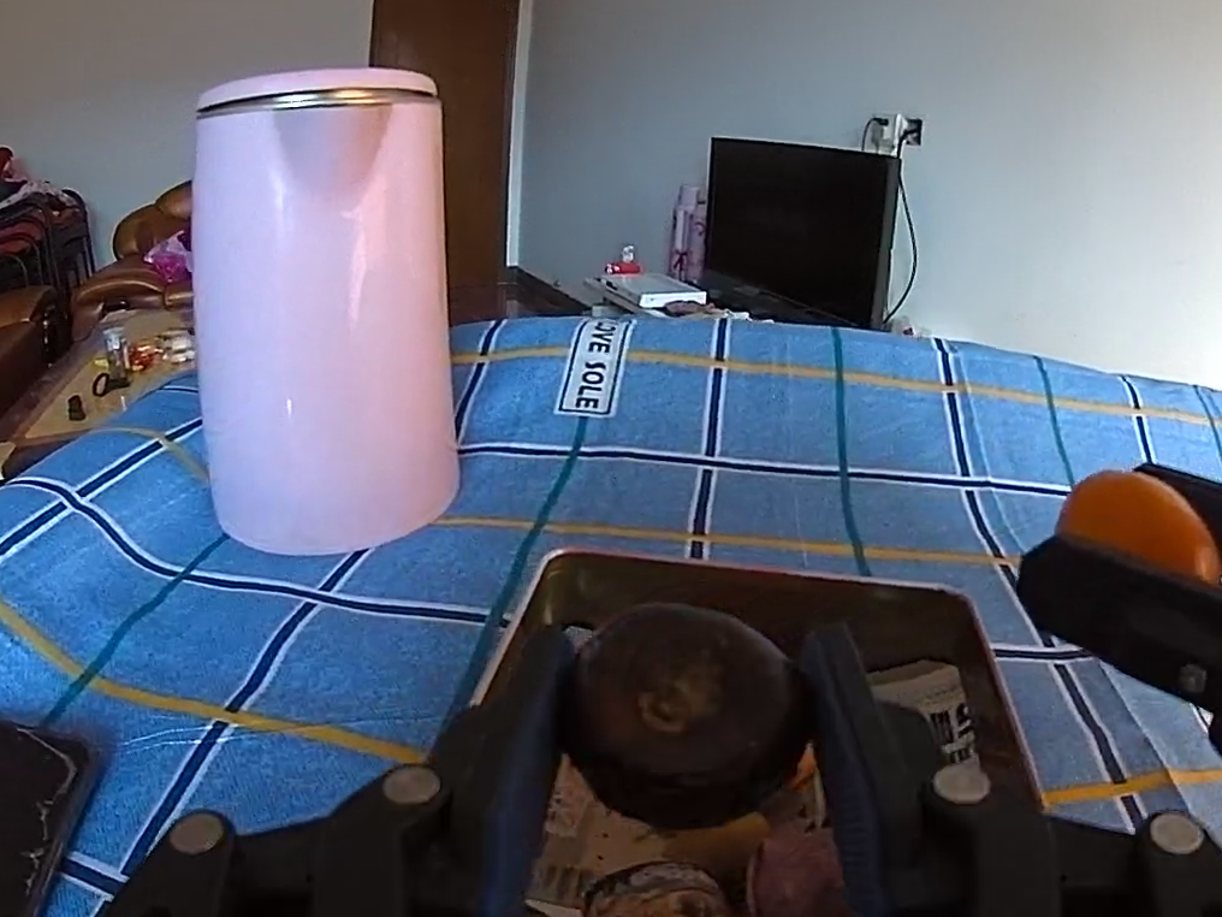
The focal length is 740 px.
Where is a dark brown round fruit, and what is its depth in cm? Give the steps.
Location: (683, 715)
Edge pixels: (572, 675), (798, 762)
Span in the image = √((798 − 572)² + (762 − 675)²) = 242 px
Real span ≈ 3.5 cm
Depth = focal length × real span / span in the image = 740 × 3.5 / 242 = 10.7 cm
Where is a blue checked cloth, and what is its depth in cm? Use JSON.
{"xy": [89, 601], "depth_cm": 23.5}
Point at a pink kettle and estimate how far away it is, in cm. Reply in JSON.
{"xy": [316, 171], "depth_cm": 25.1}
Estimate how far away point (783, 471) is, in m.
0.419
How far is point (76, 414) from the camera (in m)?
1.168
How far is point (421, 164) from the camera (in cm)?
29.4
